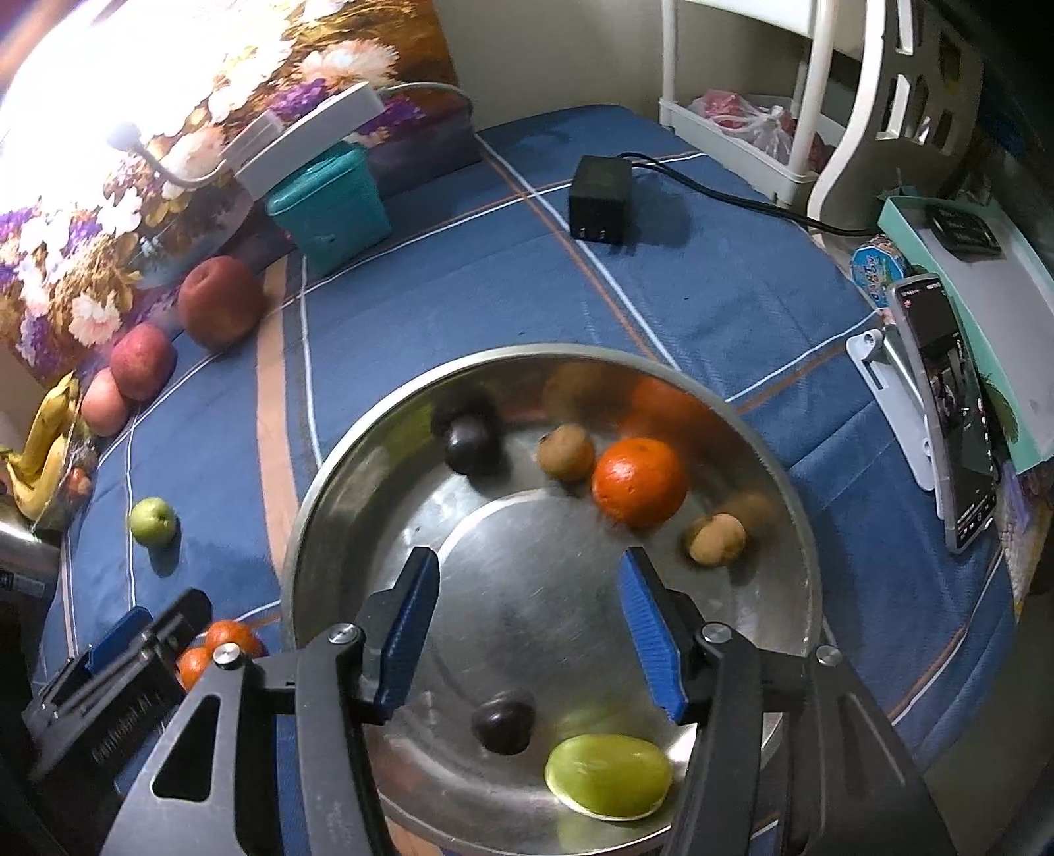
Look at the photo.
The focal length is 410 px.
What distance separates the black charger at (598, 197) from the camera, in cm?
20.8 cm
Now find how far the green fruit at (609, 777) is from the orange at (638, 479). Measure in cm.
11.4 cm
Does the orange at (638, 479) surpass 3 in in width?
no
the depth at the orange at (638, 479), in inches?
5.8 in
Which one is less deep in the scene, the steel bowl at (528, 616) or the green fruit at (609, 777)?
the green fruit
